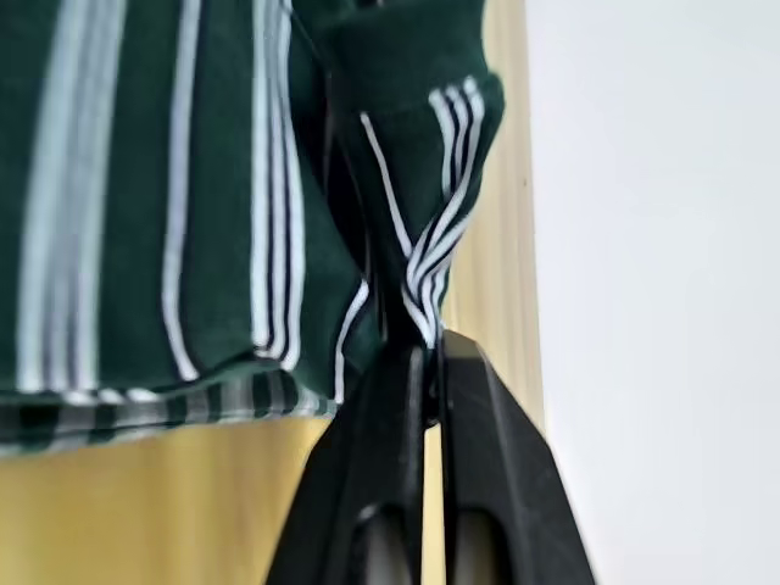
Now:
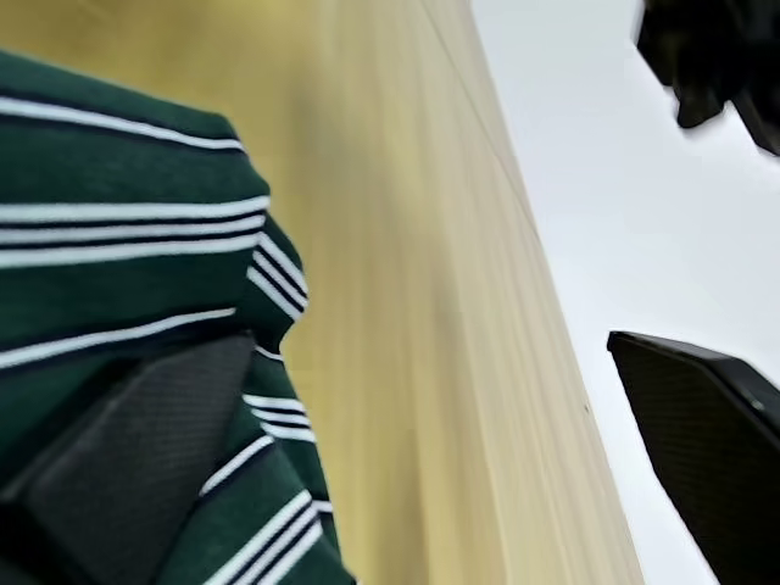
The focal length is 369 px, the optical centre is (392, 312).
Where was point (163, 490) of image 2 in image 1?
on the gripper
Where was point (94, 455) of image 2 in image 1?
on the gripper
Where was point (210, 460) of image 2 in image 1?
on the gripper
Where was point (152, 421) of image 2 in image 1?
on the gripper
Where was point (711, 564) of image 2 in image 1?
on the gripper
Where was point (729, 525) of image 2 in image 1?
on the gripper
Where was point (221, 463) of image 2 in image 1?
on the gripper
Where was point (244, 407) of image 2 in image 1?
on the gripper
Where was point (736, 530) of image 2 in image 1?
on the gripper
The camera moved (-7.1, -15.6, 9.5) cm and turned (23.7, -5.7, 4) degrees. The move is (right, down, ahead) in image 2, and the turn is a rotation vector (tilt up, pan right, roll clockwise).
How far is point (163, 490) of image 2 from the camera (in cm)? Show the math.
In image 1: it moves with the camera, so can't triangulate
Depth by eye ≈ 6.5 cm
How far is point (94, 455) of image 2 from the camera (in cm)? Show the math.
In image 1: it moves with the camera, so can't triangulate
Depth by eye ≈ 5.1 cm
